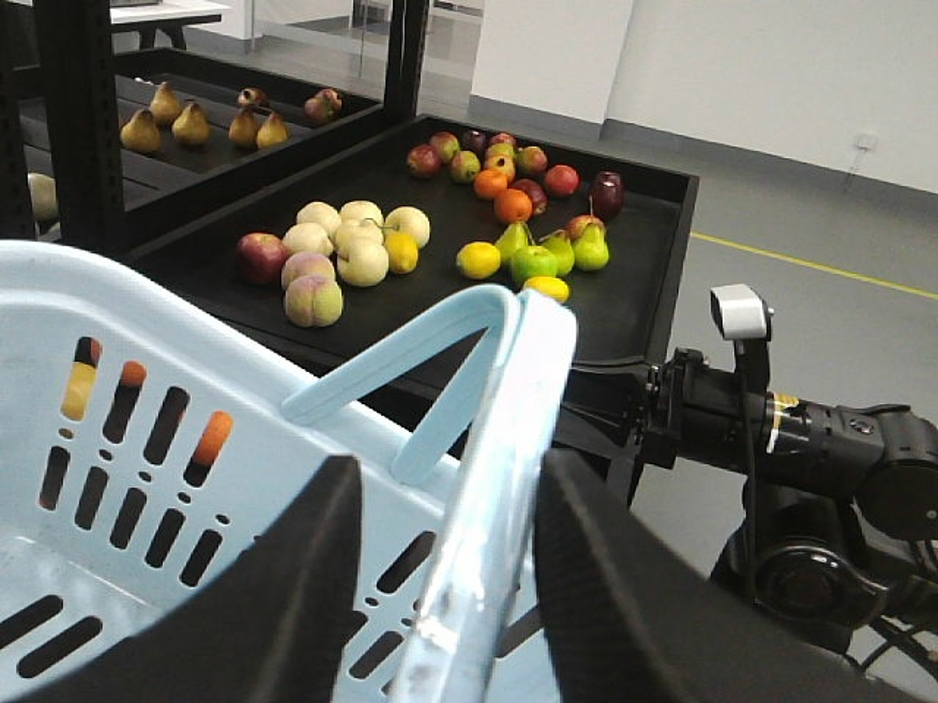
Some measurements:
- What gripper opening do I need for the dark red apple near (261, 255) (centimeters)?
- roughly 7.0 cm
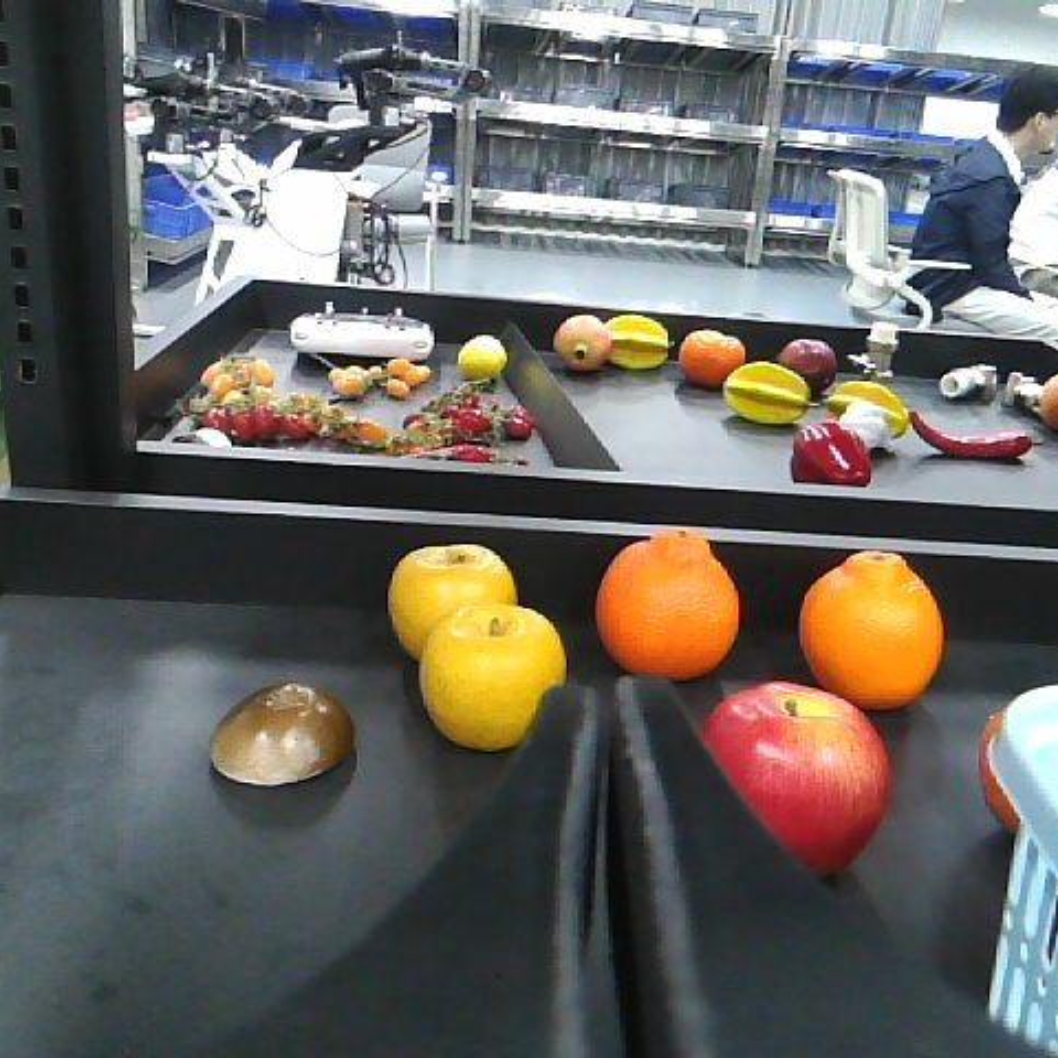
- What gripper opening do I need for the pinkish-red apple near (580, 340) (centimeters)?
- roughly 7.5 cm
